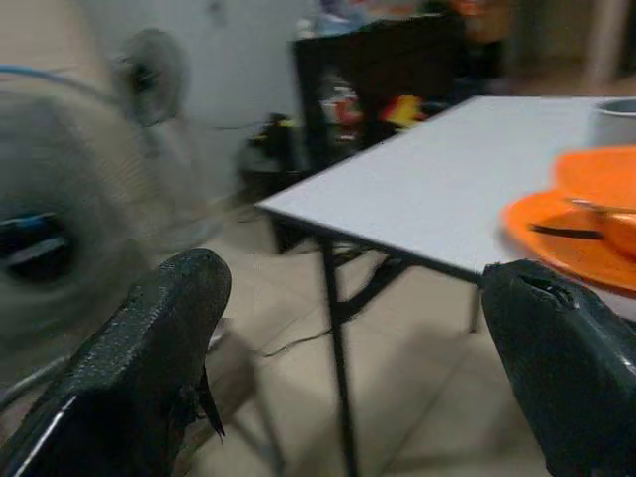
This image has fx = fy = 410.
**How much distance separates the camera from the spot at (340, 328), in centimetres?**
The depth is 68.0 centimetres.

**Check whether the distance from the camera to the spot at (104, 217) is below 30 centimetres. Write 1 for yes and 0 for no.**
0

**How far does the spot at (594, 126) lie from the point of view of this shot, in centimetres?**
Approximately 48.4 centimetres.

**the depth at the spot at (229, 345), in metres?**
It's 0.743 metres away.

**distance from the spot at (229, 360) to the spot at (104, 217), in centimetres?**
32.5 centimetres

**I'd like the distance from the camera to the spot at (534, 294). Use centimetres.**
Around 7.9 centimetres.

